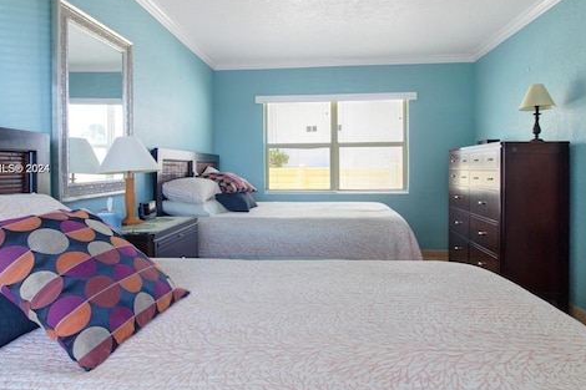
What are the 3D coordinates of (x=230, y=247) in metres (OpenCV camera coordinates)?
(-0.50, 0.41, 2.98)

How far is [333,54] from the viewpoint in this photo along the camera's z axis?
437 cm

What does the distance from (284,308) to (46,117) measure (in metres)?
1.61

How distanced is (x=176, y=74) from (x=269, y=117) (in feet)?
5.44

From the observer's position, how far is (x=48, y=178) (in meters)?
1.82

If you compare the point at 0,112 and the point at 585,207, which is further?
the point at 585,207

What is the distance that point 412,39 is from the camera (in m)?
3.88

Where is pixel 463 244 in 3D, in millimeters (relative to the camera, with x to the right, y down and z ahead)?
(1703, 489, 3768)

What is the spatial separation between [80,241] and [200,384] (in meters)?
0.54

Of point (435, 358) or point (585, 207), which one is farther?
point (585, 207)

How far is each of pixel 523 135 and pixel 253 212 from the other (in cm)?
265

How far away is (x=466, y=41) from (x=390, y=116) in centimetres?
123

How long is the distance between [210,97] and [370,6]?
7.98 ft

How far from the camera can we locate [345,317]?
3.53 ft

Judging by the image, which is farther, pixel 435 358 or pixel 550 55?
pixel 550 55

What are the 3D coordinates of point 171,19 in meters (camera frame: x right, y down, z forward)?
(-1.10, -1.60, 3.23)

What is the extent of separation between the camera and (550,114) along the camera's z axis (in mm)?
3124

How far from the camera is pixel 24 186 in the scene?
1.69m

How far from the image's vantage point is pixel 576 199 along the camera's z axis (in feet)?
9.18

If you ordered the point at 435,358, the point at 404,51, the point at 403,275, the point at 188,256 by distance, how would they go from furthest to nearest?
the point at 404,51 → the point at 188,256 → the point at 403,275 → the point at 435,358

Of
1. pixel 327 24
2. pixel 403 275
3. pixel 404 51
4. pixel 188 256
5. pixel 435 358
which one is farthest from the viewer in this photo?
pixel 404 51

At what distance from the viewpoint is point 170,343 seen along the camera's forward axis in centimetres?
92

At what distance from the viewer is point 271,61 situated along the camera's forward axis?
467 cm
